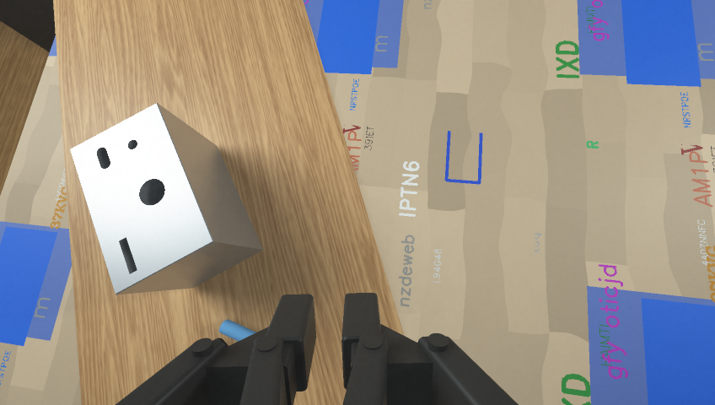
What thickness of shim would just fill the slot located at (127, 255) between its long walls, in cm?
0.5
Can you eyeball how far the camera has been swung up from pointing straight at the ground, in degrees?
13
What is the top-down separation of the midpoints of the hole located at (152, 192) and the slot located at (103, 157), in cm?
4.5
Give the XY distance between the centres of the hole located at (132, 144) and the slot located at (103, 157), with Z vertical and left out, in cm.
2.1
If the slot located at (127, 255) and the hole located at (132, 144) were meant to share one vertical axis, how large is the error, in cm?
7.2
